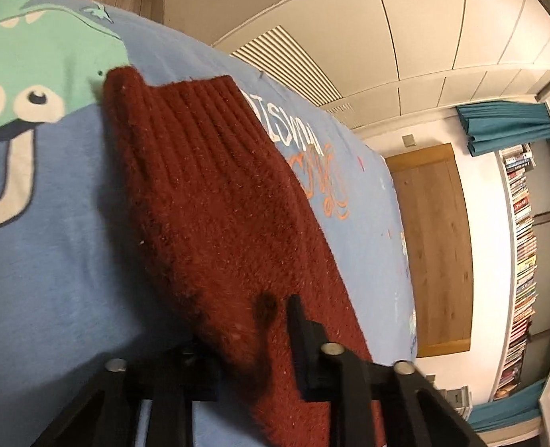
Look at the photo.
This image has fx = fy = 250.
- How big is the depth gap between the spot at pixel (301, 140) and the spot at pixel (105, 187)? [meters] Round it.
= 0.21
- How big is the depth gap between the spot at pixel (173, 189) and the spot at pixel (102, 345)? [meters] Round it.
= 0.03
- Could you estimate how far the spot at pixel (164, 180) is from the camera? [meters] Round it.
= 0.09
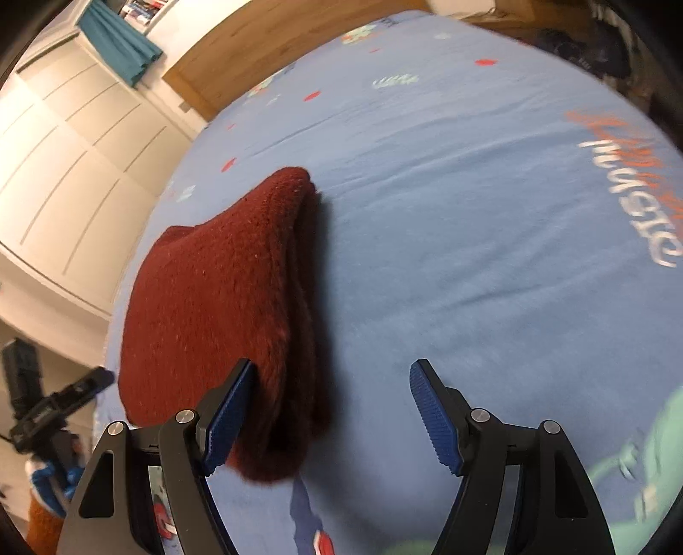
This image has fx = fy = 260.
- Could you estimate how far the spot at pixel (425, 185) is from the camera? [meters] Round it.
= 0.21
